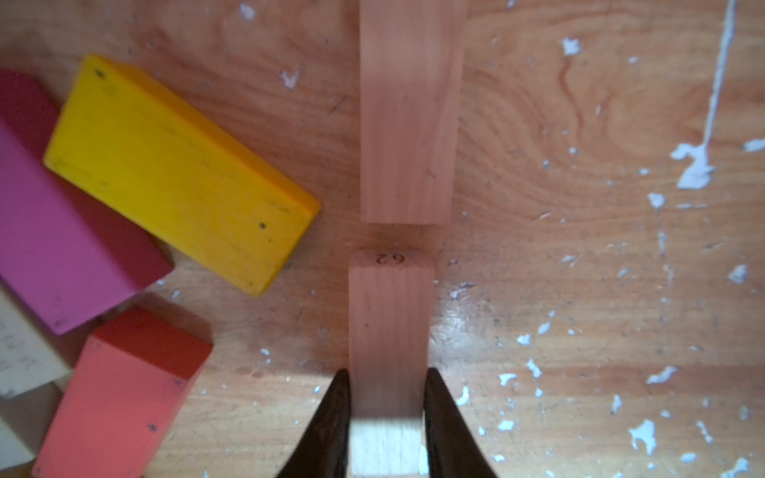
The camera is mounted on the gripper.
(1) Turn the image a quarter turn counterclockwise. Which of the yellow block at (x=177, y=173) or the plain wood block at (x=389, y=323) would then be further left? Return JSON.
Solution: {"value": "the yellow block"}
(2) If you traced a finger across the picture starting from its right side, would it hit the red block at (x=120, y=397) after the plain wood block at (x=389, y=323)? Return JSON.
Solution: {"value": "yes"}
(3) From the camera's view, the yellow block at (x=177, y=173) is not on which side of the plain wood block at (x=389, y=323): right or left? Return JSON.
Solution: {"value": "right"}
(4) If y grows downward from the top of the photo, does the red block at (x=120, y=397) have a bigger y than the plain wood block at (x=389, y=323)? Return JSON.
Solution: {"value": "yes"}
